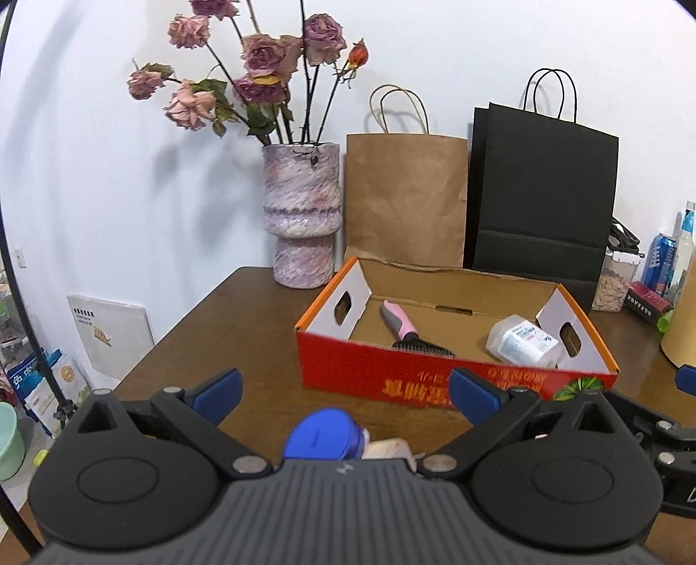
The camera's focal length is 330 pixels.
From the camera, how far is the surface at (137, 231)? [mm]
Answer:
670 mm
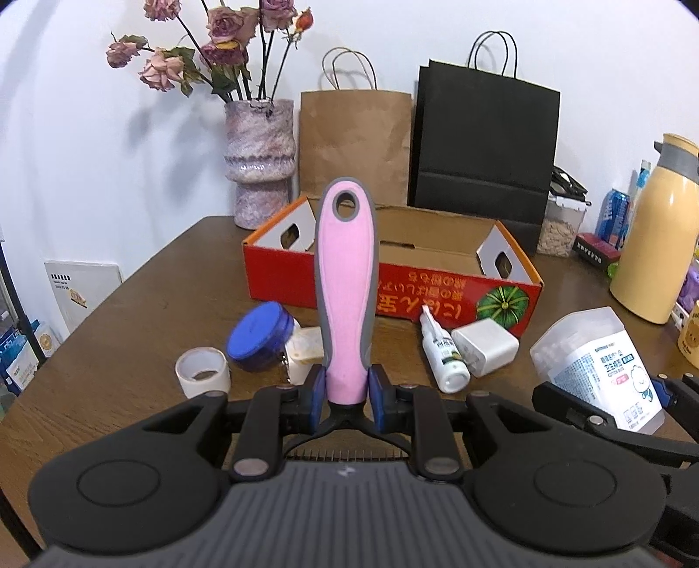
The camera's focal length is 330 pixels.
From the camera, how far is the surface at (573, 130)? [mm]
Answer:
514 mm
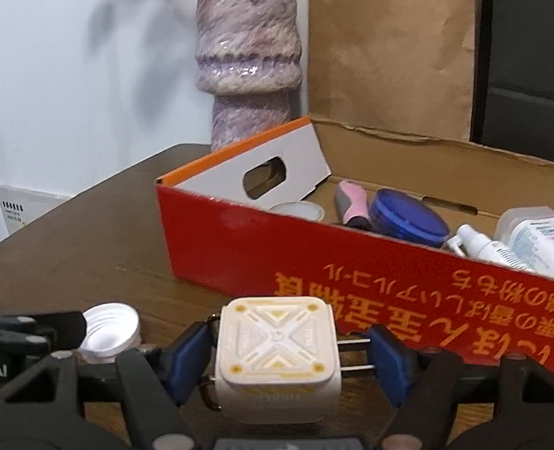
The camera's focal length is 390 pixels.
From the camera, how far is the surface at (134, 59)? [mm]
Answer:
595 mm
